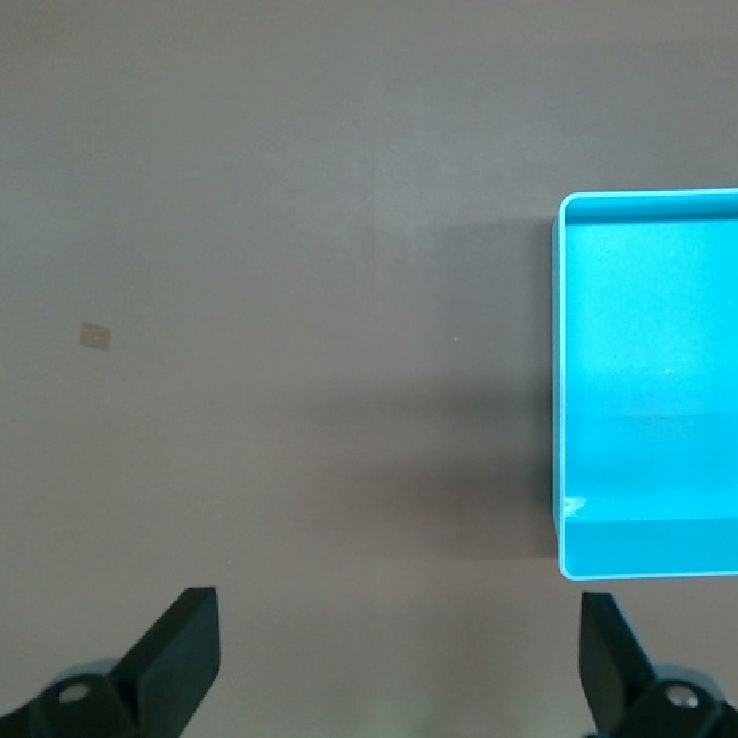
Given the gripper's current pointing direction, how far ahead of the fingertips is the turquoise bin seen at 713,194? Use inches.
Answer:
Estimated 12.6 in.
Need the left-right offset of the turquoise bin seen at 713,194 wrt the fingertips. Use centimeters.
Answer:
Best guess: 21.6 cm to the right.
